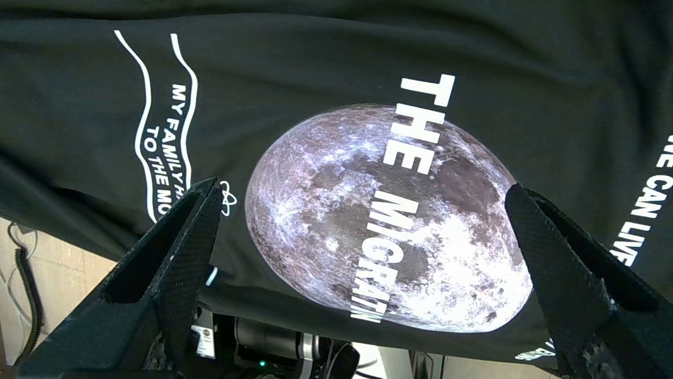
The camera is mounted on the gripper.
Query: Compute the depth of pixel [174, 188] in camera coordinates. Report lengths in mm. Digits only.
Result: 186
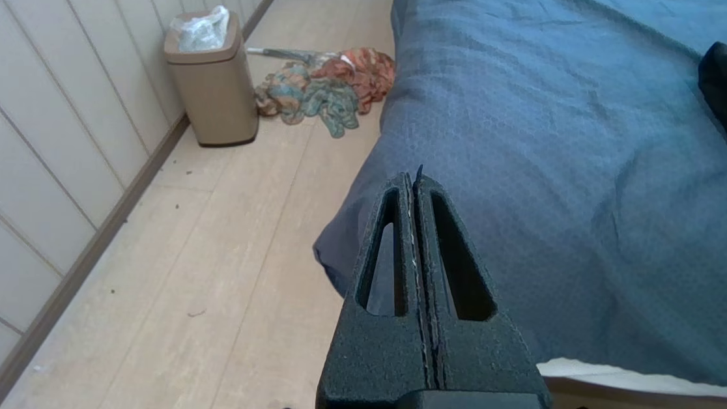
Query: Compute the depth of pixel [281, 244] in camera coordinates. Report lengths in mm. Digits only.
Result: 1071
